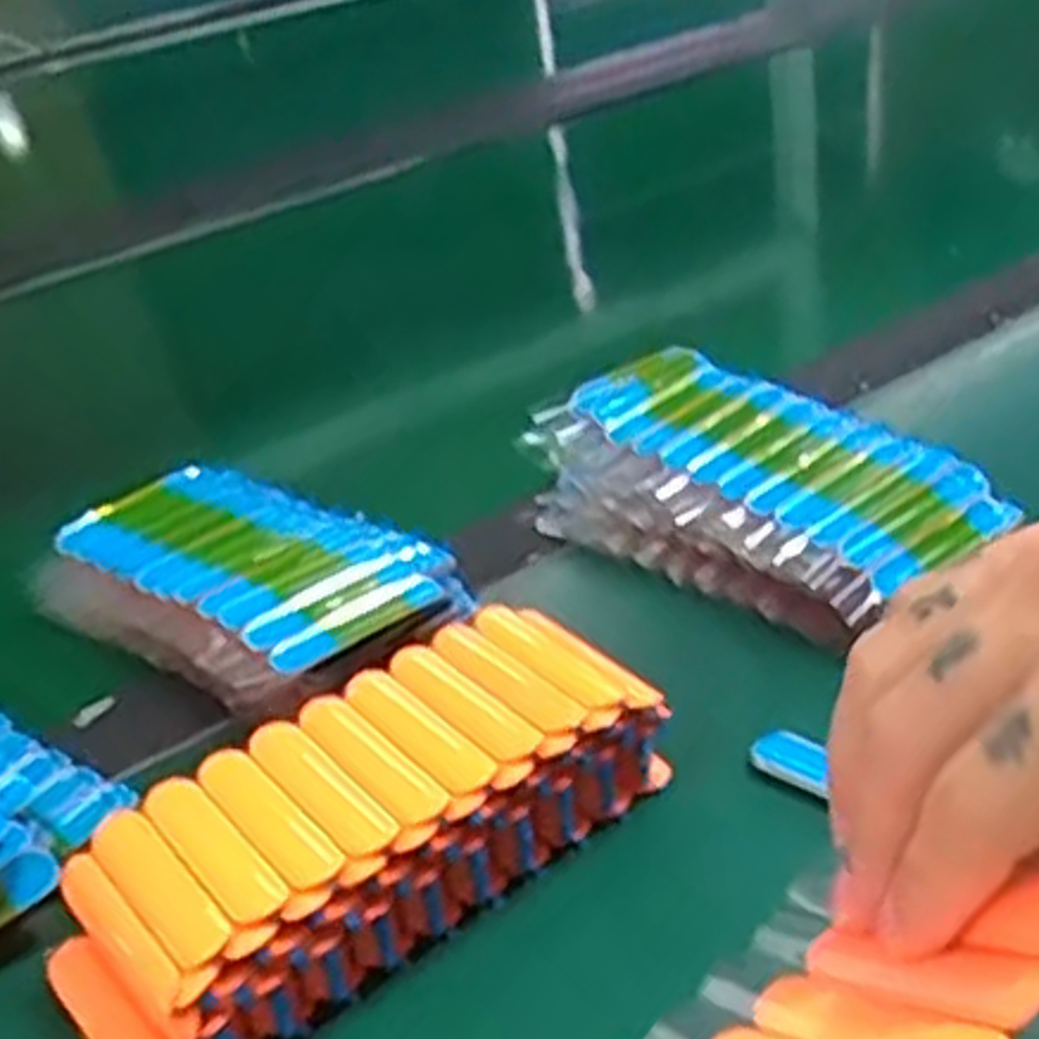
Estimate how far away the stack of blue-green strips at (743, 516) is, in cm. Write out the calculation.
Opposite edges: (542, 408), (937, 568)
Physical size ~ 15.8 cm
Size in pixels = sqrt((937 - 542)**2 + (568 - 408)**2) = 426 px
Focal length ~ 1370 px
Distance = focal length * physical size / size in pixels = 1370 * 15.8 / 426 = 50.8 cm
